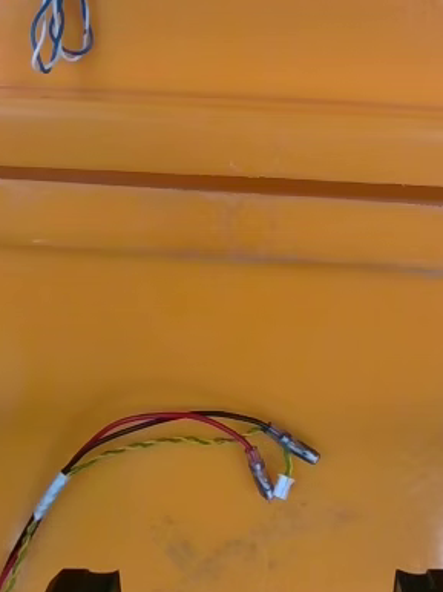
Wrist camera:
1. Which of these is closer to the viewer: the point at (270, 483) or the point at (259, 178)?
The point at (259, 178)
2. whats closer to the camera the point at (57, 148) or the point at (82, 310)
The point at (57, 148)
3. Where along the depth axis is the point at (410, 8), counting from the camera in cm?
18.4 cm
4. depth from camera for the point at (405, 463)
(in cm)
22.6 cm
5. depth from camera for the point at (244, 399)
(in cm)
22.1 cm
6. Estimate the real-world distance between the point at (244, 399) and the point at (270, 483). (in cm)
3.6 cm
